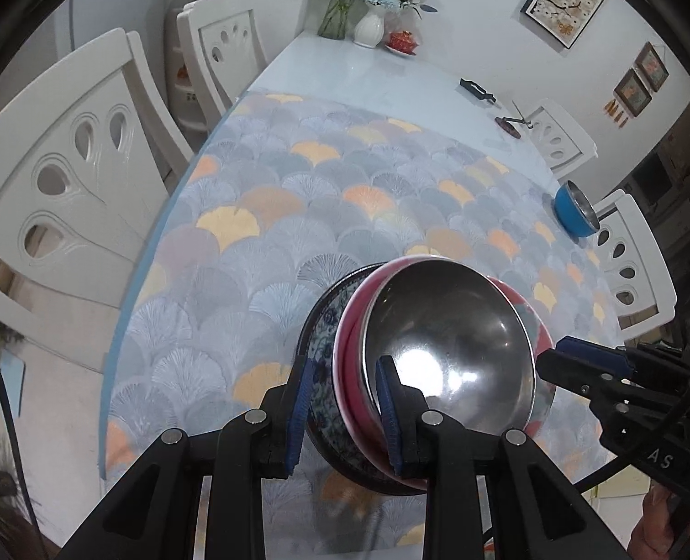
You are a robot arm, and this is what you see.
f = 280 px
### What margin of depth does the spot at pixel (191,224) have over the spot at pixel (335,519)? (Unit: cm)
About 7.4cm.

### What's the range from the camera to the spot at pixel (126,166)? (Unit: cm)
Maybe 26.1cm.

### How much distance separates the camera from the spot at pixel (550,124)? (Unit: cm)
It's roughly 67.6cm from the lens.

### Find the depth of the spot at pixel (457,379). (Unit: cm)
I'd say 15.7cm.

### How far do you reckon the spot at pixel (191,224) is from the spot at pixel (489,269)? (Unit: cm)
That's roughly 31.3cm.

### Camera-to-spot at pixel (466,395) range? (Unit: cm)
15.0cm.

